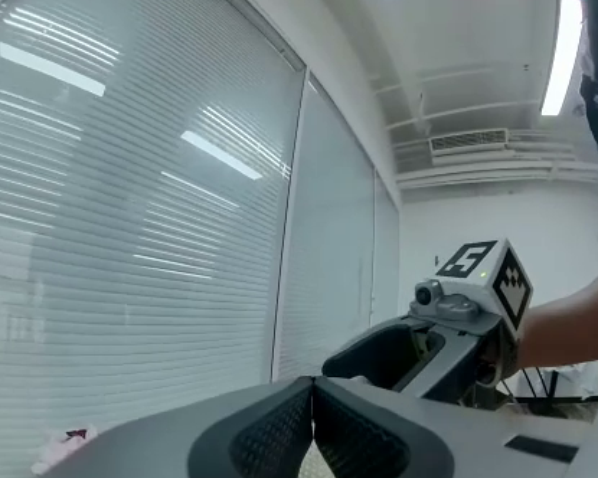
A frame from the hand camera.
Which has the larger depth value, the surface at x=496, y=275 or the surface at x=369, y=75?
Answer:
My answer is the surface at x=369, y=75.
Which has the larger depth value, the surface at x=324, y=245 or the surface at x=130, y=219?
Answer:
My answer is the surface at x=324, y=245.
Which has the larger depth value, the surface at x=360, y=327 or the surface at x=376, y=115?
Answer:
My answer is the surface at x=376, y=115.
